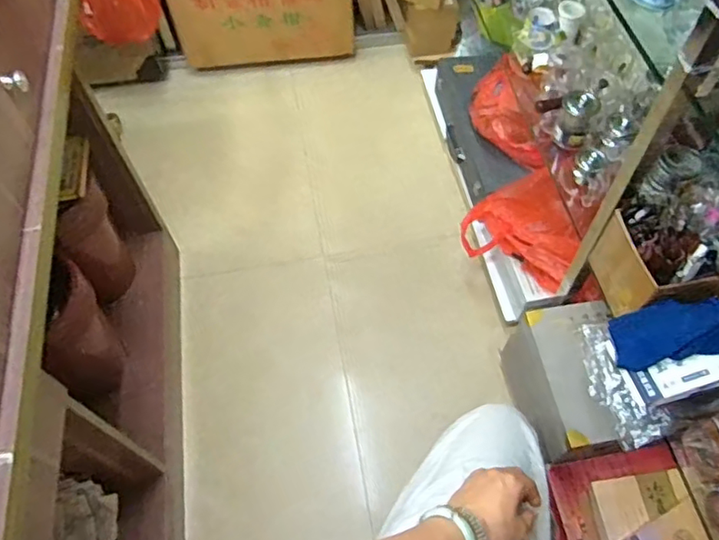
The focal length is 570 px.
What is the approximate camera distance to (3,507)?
0.537 m

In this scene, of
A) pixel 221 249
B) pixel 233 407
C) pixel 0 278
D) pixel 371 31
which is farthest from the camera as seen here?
pixel 371 31

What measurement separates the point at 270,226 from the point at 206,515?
73.5 centimetres

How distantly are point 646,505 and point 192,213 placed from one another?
4.185 feet

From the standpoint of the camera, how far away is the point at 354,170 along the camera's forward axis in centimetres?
169.3

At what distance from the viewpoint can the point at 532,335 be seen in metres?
1.069

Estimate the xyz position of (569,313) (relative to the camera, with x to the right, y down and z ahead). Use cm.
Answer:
(42.0, 8.7, 110.4)

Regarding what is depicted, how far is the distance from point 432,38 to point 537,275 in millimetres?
883

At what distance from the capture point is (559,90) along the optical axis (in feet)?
3.968

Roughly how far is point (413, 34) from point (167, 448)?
1.347 metres

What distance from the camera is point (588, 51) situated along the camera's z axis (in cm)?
116.5

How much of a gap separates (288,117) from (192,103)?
300mm

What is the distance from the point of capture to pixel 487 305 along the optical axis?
140.9 centimetres

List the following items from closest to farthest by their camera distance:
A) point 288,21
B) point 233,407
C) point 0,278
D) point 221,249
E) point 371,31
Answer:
point 0,278 → point 233,407 → point 221,249 → point 288,21 → point 371,31

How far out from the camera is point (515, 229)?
1282mm

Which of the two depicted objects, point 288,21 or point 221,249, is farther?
point 288,21

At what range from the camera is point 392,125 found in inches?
69.14

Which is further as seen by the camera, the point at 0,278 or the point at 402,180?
the point at 402,180

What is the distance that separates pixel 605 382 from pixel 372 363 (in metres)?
0.610

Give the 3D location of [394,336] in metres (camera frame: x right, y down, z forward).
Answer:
(0.090, 0.165, 1.414)

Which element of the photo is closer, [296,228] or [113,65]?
[296,228]

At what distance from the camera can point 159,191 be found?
1617 mm

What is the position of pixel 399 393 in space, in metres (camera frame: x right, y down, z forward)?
(0.098, 0.289, 1.335)
